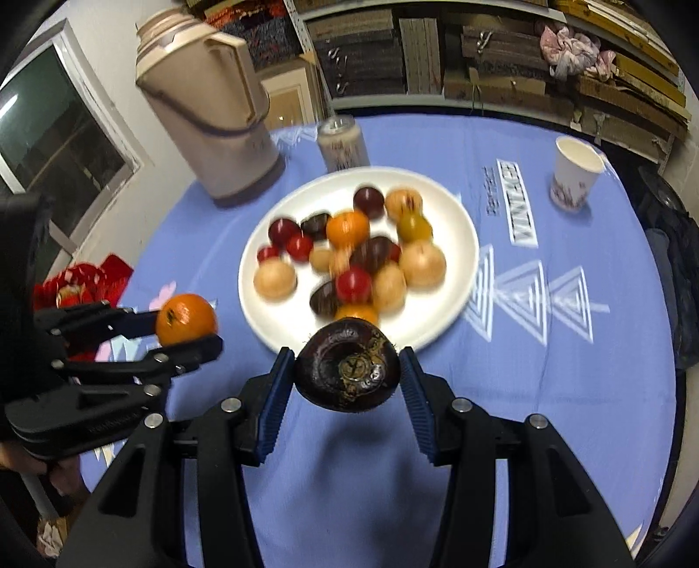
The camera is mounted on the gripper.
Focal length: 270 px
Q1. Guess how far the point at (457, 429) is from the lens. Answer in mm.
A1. 69

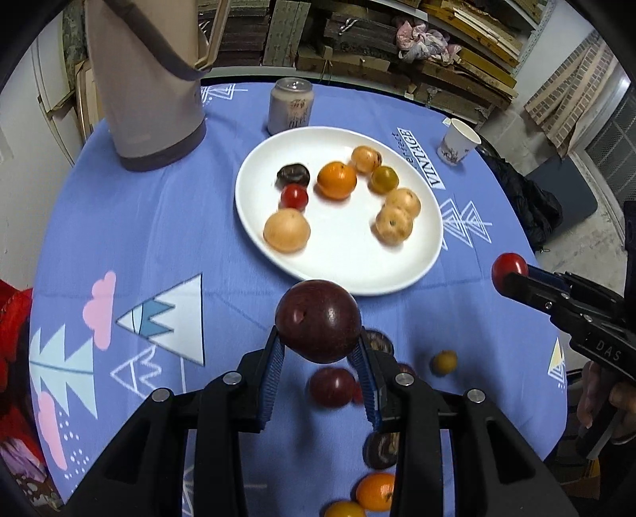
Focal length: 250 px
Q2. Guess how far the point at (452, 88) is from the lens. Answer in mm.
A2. 931

